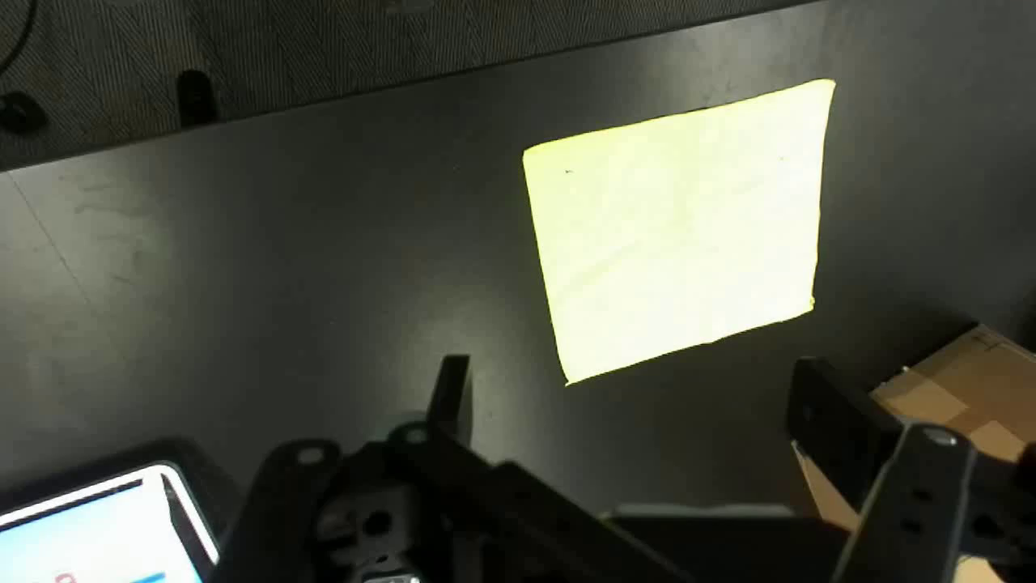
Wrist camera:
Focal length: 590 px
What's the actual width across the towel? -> From the image, the width of the towel is estimated at 14.2 inches.
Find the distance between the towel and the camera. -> The distance between the camera and the towel comes out to 27.8 inches.
